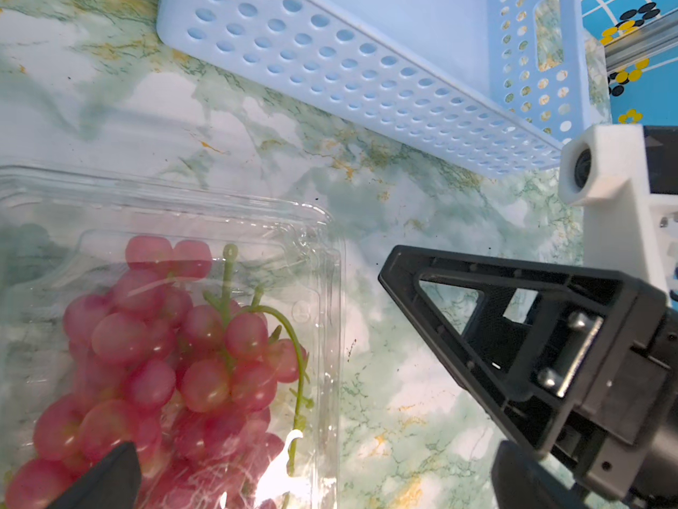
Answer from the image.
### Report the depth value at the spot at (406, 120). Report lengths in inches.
9.8 inches.

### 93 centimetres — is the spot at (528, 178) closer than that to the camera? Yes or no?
Yes.

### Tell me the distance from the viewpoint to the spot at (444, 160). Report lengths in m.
0.316 metres.

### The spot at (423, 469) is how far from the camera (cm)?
27.6 centimetres.

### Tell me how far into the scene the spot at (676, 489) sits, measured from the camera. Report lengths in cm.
14.8 centimetres.

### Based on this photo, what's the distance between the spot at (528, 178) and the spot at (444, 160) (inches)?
6.5 inches.

